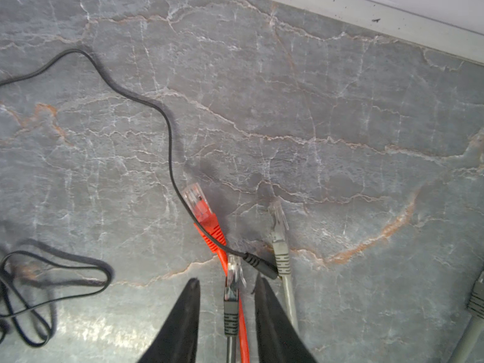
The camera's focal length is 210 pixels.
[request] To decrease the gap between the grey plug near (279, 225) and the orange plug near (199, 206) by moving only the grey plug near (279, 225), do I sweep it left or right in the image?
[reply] left
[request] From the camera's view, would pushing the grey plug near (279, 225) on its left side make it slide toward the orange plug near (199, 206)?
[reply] no
